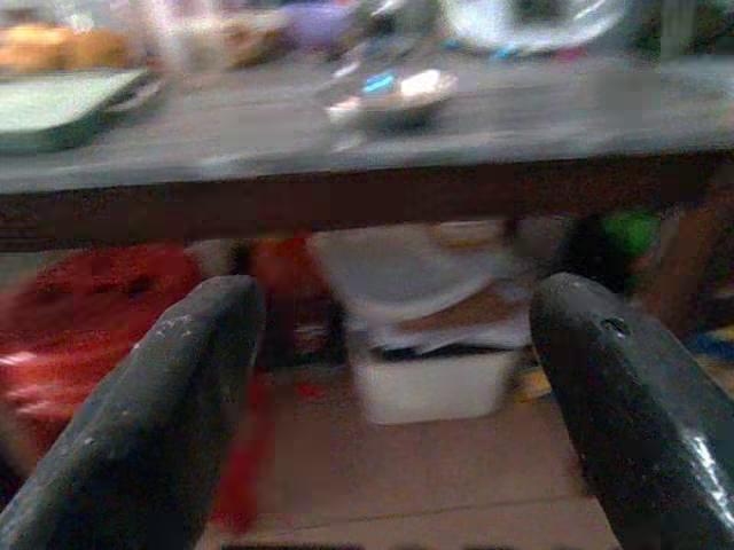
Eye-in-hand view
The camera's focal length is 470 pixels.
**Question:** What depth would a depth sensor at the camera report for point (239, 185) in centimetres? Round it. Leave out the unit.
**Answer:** 35

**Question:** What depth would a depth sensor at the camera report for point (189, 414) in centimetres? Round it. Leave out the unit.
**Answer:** 6

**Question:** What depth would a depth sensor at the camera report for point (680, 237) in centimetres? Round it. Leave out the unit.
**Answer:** 50

